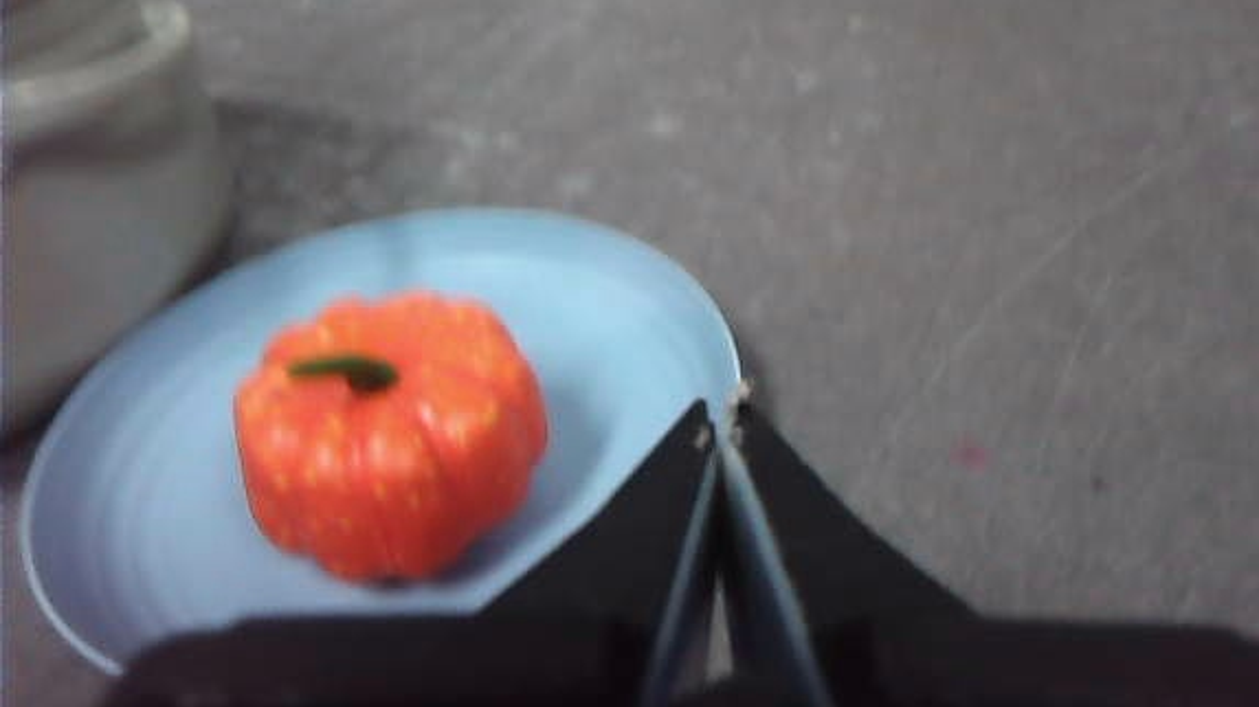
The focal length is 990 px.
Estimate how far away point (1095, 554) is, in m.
0.276
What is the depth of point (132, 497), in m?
0.291
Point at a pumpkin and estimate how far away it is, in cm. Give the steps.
Position in the image: (387, 418)
Edge pixels: (377, 302), (406, 575)
Size in the image = sqrt((406 - 377)^2 + (575 - 302)^2) = 275 px
True size: about 7.4 cm
Depth = focal length * true size / size in the image = 990 * 7.4 / 275 = 26.6 cm
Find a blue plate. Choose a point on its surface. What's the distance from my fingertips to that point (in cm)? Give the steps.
Where the fingertips would meet: pixel (719, 424), depth: about 13.4 cm
Blue plate: pixel (143, 545), depth: about 27.8 cm
Ahead = object depth - fingertip depth = 27.8 - 13.4 = 14.4 cm
Right of the fingertips: about -16.1 cm
Down from the fingertips: about 6.2 cm
Distance = sqrt(ahead^2 + right^2 + down^2) = sqrt(14.4^2 + (-16.1)^2 + 6.2^2) = 22.5 cm
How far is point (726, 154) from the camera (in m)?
0.462
